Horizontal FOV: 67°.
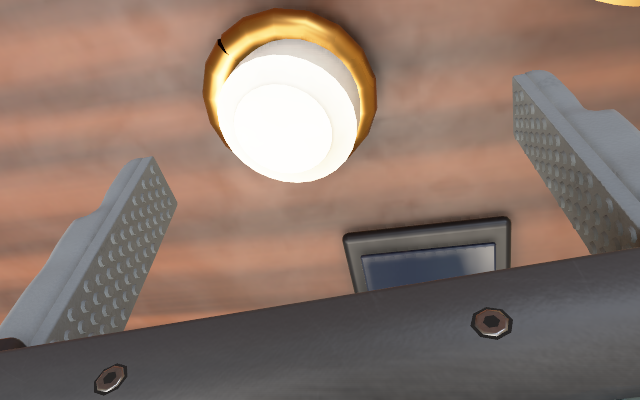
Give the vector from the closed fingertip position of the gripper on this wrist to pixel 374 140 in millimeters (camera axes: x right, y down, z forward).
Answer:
(24, -12, 85)

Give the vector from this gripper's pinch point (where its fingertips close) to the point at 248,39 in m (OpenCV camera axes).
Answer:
(-0.032, -0.048, 0.046)

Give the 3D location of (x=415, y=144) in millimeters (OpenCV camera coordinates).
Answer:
(47, -27, 236)

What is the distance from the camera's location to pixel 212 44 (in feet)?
0.71

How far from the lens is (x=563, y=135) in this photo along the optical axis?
10.8 cm

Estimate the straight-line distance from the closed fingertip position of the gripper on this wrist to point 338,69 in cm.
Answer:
4.9

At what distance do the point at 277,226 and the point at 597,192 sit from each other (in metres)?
0.20

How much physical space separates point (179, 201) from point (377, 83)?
127 millimetres

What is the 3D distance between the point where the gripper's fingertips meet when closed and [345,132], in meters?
0.04

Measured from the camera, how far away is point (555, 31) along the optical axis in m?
0.20

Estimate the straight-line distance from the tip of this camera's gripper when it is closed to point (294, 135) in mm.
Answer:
44

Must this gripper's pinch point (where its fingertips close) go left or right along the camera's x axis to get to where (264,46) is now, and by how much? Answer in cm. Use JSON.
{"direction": "left", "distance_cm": 2.5}

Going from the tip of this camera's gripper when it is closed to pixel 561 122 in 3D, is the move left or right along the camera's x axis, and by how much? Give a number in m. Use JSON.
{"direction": "right", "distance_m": 0.053}

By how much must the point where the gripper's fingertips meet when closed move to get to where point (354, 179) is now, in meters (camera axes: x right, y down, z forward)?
(0.015, 0.007, 0.099)

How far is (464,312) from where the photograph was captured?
60mm

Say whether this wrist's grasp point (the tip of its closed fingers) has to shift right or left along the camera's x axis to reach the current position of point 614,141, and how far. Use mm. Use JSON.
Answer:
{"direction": "right", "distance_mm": 58}

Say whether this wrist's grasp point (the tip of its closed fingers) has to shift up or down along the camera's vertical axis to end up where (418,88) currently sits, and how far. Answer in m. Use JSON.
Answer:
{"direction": "up", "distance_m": 0.033}

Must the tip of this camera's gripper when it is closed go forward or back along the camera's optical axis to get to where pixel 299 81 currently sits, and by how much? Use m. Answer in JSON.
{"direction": "forward", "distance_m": 0.029}

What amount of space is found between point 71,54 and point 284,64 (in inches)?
4.44

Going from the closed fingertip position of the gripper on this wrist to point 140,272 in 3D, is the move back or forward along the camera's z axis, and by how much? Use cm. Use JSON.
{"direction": "back", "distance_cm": 1.9}
